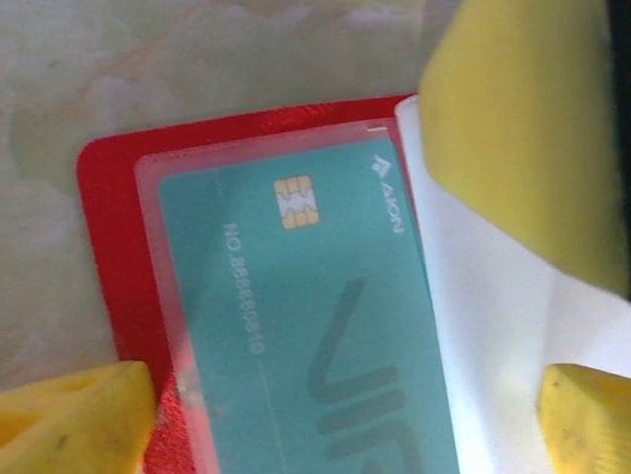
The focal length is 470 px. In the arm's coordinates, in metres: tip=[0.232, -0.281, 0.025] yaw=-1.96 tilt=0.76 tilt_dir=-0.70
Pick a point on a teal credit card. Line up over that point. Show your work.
Teal credit card: at (296, 250)
Going straight down, the gripper lands at: (335, 355)
Gap right in the image ≈ -0.009 m
Gap up in the image ≈ 0.022 m
Image right, in the arm's axes = (cos(yaw), sin(yaw)) = (cos(-1.96), sin(-1.96)) = (-0.379, -0.925)
Image up, in the arm's axes = (-sin(yaw), cos(yaw)) = (0.925, -0.379)
Move = gap right · image right + gap up · image up = -0.009 · (-0.379, -0.925) + 0.022 · (0.925, -0.379) = (0.024, 0.000) m
Goal = tip + move = (0.232, -0.281) + (0.024, 0.000) = (0.256, -0.281) m
Distance to move = √(0.024² + 0.000²) = 0.024 m
Lined up before the move (within 0.02 m)? 0.024 ≥ 0.02, so no
